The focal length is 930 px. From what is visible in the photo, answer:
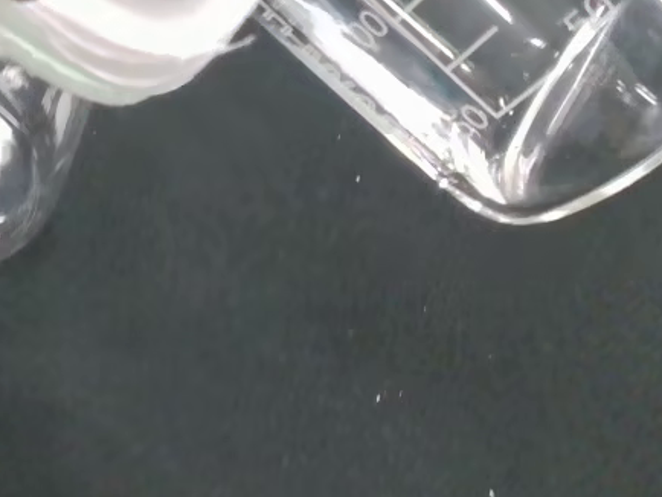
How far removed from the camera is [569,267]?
0.320 metres

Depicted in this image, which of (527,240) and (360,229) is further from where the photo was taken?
(527,240)

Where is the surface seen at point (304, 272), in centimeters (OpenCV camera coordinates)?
(-0.8, 0.7, 27.2)

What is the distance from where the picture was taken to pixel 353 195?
0.294 meters

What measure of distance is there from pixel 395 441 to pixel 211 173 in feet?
0.309

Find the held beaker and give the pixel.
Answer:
(523, 58)

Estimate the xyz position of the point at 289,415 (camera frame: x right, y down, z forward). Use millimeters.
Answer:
(-11, 45, 249)

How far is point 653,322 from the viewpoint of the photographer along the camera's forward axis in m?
0.325

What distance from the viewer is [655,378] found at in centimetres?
31.3

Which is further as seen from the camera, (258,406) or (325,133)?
(325,133)

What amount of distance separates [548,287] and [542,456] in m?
0.059

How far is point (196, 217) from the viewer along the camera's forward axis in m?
0.265

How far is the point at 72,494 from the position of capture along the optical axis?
0.707 ft

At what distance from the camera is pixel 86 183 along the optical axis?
0.837 feet

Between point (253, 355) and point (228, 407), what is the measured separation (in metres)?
0.017

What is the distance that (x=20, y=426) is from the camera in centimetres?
21.7

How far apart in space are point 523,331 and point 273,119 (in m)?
0.104

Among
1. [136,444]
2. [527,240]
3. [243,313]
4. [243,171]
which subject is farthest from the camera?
[527,240]
